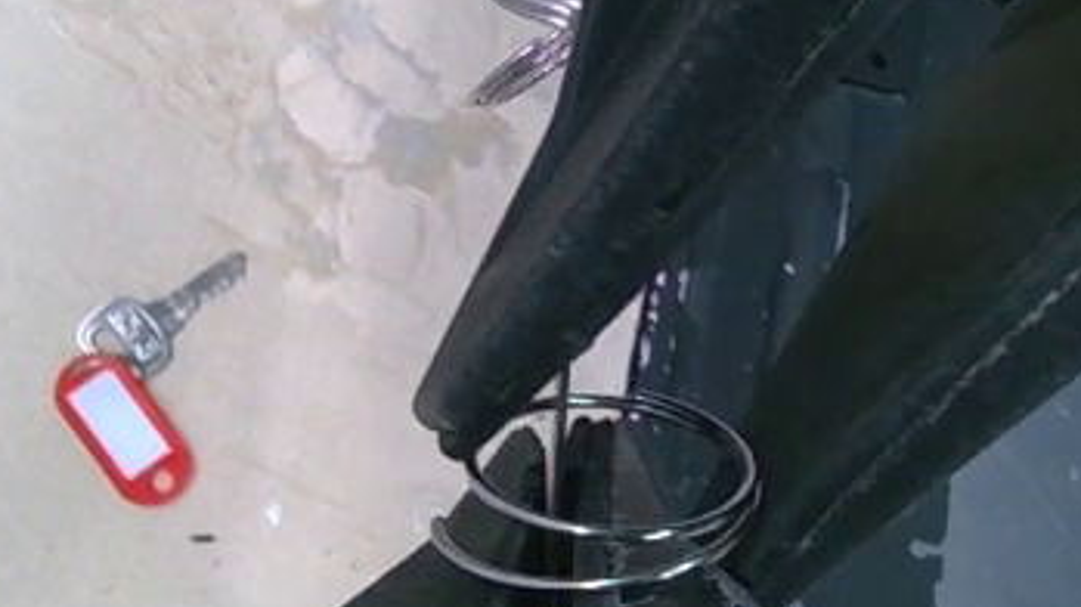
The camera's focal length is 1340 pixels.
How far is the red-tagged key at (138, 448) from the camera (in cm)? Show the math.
Real span ≈ 4.9 cm
Edge pixels: (74, 359), (174, 497)
Span in pixels = √((174 − 74)² + (497 − 359)²) = 170 px
Distance = focal length × real span / span in pixels = 1340 × 4.9 / 170 = 38.6 cm
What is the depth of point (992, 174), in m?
0.10
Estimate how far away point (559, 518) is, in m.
0.12
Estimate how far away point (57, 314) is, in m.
0.39
